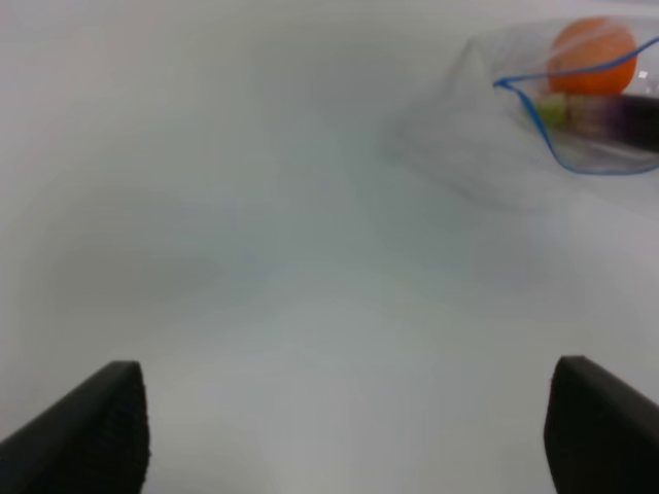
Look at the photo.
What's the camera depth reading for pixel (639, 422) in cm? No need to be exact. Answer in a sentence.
Pixel (639, 422) appears at a camera distance of 9 cm.
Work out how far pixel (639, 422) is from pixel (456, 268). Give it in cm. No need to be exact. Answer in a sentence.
A string stretched from pixel (639, 422) to pixel (456, 268) would measure 38 cm.
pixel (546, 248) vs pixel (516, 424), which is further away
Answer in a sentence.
Comparing how far pixel (546, 248) and pixel (516, 424) are from the camera, the farther is pixel (546, 248).
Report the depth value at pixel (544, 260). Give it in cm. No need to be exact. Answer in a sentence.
The estimated depth of pixel (544, 260) from the camera is 48 cm.
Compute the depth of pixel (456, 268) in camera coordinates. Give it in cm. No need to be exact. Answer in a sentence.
Relative to the camera, pixel (456, 268) sits at a depth of 47 cm.
